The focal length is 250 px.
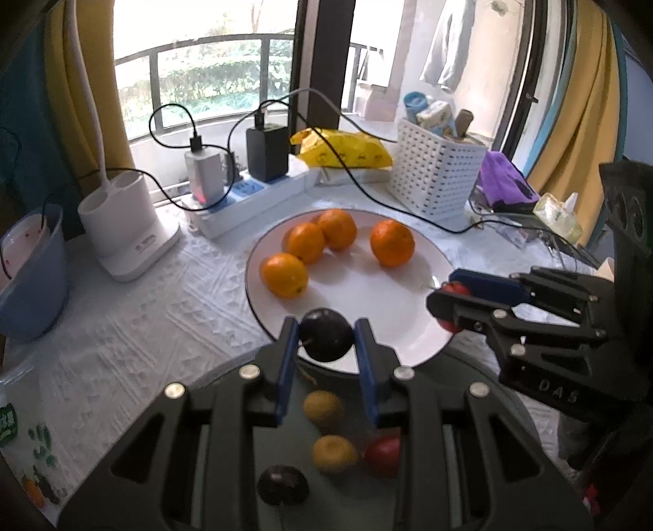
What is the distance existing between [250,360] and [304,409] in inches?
2.16

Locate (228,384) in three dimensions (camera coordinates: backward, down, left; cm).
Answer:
(-7.1, 3.9, 3.1)

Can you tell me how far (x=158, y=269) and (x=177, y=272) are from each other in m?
0.023

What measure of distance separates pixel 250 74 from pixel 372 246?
1763 mm

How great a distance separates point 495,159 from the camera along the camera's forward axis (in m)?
0.413

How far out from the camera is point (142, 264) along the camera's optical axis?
20.2 cm

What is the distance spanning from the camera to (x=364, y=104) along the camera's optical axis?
170.9 centimetres

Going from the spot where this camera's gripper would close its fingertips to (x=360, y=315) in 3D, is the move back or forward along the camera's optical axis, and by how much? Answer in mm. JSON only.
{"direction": "forward", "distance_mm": 64}

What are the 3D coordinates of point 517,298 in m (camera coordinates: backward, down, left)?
(-0.126, 0.022, -0.125)

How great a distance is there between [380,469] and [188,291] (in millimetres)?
203

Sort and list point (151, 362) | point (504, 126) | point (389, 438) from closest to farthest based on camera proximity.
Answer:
point (389, 438)
point (151, 362)
point (504, 126)

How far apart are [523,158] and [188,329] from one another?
1417 mm

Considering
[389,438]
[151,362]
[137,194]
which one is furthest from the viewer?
[137,194]

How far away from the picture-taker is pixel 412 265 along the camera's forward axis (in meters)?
0.233

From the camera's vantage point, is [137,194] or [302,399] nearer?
[302,399]

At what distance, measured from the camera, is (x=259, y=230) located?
0.881 ft

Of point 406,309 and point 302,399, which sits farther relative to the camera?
point 406,309

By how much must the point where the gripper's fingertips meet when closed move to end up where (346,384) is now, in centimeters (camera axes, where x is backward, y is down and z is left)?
(-2.7, 4.8, -1.5)

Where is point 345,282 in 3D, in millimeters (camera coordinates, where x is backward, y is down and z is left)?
(-218, 16, -19)

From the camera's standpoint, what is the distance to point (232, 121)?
4.763 ft

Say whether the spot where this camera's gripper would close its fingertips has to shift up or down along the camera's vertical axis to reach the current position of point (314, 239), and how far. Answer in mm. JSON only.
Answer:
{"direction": "up", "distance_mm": 57}

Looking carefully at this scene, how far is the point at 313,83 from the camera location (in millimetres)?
312

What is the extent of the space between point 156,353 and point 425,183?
333mm

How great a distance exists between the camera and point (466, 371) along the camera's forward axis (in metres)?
0.166

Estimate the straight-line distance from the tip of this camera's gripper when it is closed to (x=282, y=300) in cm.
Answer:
7.2

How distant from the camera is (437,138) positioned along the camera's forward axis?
0.236m

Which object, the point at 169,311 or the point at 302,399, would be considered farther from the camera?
the point at 169,311
